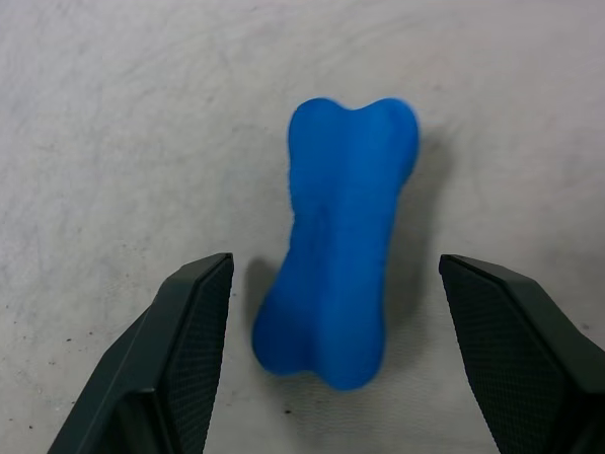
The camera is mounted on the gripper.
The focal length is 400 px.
* **the eraser z distance from camera:** 9.5 cm
